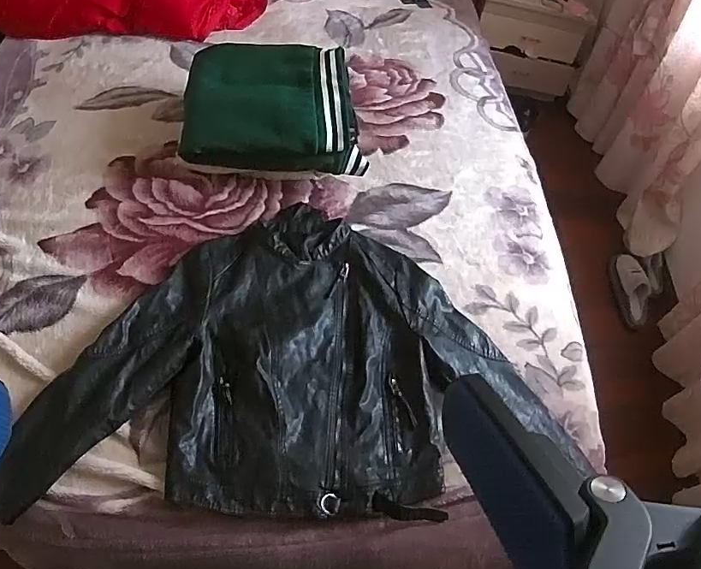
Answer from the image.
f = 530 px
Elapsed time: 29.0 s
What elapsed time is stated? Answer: The stated elapsed time is 29.0 seconds.
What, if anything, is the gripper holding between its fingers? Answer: The gripper does not appear to be holding anything.
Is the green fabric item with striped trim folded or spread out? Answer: The green fabric item is folded.
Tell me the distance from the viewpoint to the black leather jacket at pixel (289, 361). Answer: ~87.8 centimetres.
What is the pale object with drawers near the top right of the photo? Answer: It appears to be a white nightstand or small chest of drawers.
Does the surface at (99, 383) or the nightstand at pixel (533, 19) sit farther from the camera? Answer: The nightstand at pixel (533, 19).
